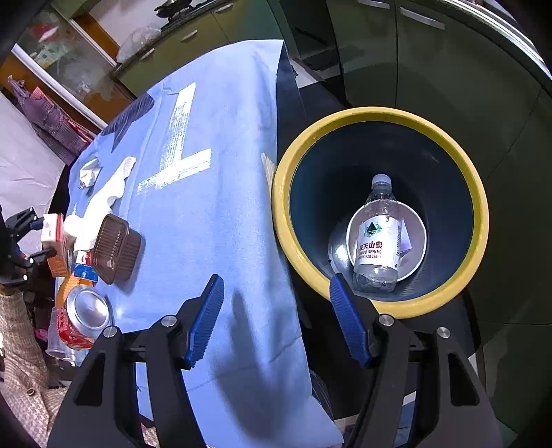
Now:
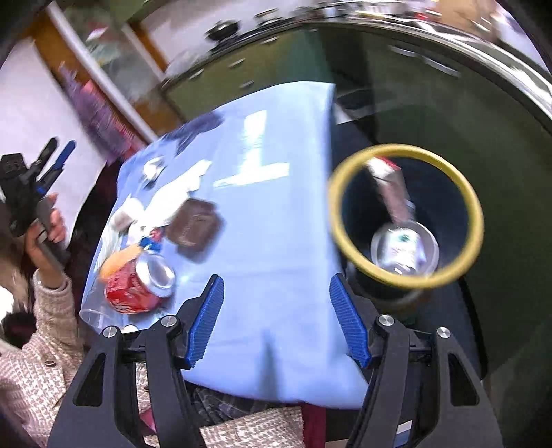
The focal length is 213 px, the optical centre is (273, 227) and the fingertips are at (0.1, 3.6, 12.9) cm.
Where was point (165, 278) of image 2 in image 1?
[98, 317]
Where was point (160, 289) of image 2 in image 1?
[94, 331]
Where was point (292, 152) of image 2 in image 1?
[221, 132]
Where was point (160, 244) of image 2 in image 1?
[94, 271]
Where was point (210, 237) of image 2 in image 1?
[131, 261]
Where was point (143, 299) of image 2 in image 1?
[83, 342]
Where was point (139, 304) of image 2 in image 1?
[85, 345]
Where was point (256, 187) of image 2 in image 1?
[177, 188]
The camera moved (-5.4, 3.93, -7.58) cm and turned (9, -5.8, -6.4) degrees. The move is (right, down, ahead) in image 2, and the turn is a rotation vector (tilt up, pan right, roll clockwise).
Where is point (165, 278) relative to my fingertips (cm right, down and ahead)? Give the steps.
In image 1: (98, 317)
Lens distortion: too large to triangulate
Estimated depth ≈ 24.3 cm
Right of the camera ≈ -14.0 cm
Down from the camera ≈ 6.7 cm
From the fingertips = (right, down, depth) − fingertips = (-14.0, 6.7, 24.3) − (0.1, 3.6, 12.9) = (-14.1, 3.1, 11.4) cm
Between the fingers? no
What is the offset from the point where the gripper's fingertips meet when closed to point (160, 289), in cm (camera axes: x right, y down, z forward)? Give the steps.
In image 1: (94, 331)
Lens distortion: too large to triangulate
Estimated depth ≈ 23.1 cm
Right of the camera ≈ -14.2 cm
Down from the camera ≈ 7.9 cm
From the fingertips = (right, down, depth) − fingertips = (-14.2, 7.9, 23.1) − (0.1, 3.6, 12.9) = (-14.3, 4.3, 10.2) cm
Between the fingers? no
